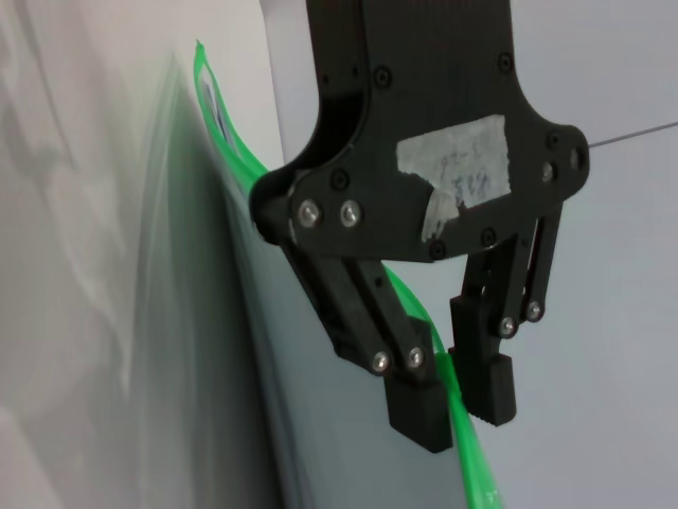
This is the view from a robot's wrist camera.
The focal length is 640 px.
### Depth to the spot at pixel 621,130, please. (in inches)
Around 19.1 in.

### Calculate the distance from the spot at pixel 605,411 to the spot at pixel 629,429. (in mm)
Around 18 mm.

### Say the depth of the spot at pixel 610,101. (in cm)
About 48.8 cm.

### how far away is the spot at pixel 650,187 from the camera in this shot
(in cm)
Around 46.0 cm.

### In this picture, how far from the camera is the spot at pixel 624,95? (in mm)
It's roughly 485 mm from the lens.

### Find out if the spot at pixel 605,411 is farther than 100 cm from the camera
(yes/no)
no

